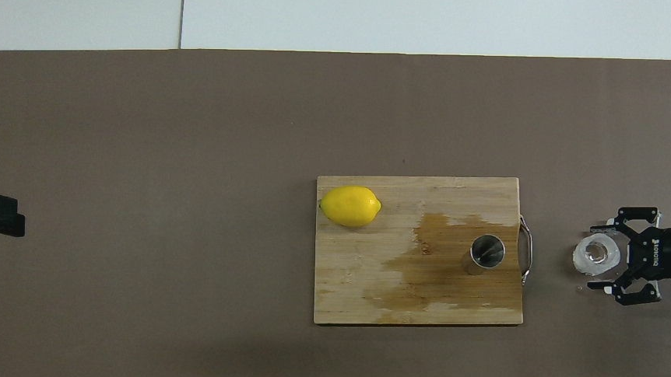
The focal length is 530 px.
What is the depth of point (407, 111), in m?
0.920
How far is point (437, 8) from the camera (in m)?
0.951
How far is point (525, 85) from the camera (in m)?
0.927
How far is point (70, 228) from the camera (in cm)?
88.4
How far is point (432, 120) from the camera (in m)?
0.920
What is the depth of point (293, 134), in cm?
90.9
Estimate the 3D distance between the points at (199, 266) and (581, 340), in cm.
63.4
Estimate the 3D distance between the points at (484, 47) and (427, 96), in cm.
13.7
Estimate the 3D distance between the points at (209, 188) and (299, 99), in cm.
21.8
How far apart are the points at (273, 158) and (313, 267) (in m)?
0.196
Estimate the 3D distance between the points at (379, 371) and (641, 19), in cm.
76.7
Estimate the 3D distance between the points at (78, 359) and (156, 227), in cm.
24.1
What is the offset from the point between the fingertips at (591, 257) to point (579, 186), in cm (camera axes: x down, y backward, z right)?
-12.1, -3.0, -0.9
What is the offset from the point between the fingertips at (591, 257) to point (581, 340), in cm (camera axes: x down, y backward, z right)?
13.4, 0.4, -1.8
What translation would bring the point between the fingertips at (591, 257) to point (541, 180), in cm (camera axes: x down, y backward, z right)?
-13.0, -3.0, -7.3
